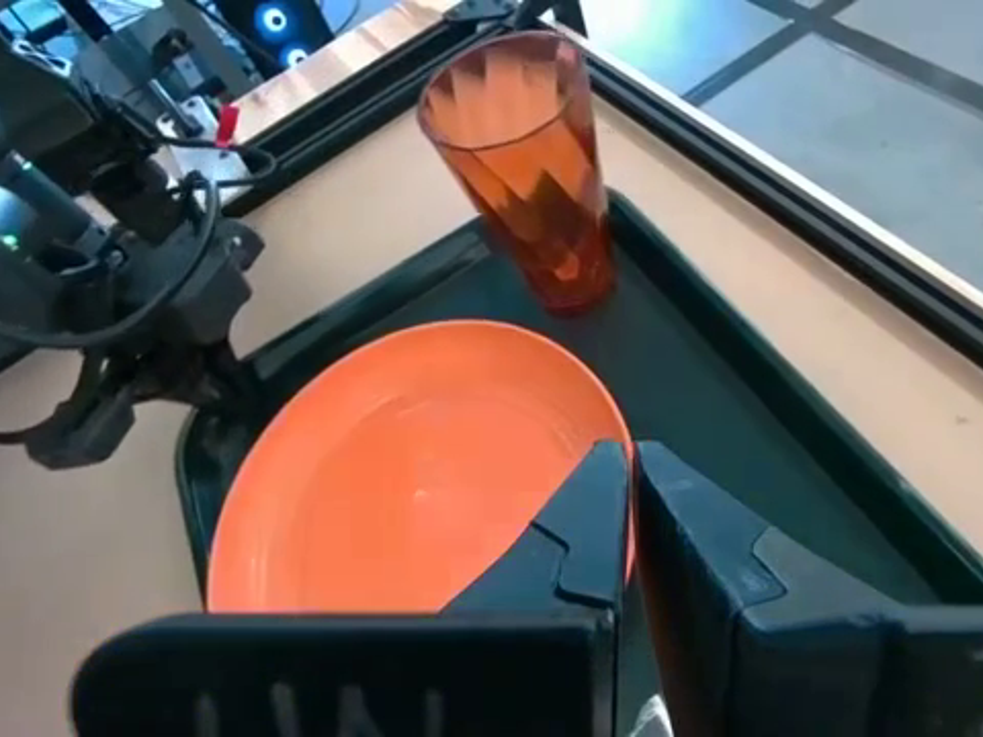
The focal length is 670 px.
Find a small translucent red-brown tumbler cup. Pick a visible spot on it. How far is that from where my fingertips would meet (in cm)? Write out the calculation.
Where the fingertips would meet: at (639, 483), depth ≈ 10.9 cm
Small translucent red-brown tumbler cup: at (492, 93), depth ≈ 41.4 cm
Forward = object depth − fingertip depth = 41.4 − 10.9 = 30.5 cm
Right of the fingertips ≈ -6.2 cm
Down from the fingertips ≈ -19.1 cm
Distance = √(forward² + right² + down²) = √(30.5² + (-6.2)² + (-19.1)²) = 36.5 cm
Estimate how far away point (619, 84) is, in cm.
57.4
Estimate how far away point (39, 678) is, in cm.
41.7
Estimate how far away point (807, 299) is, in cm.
42.8
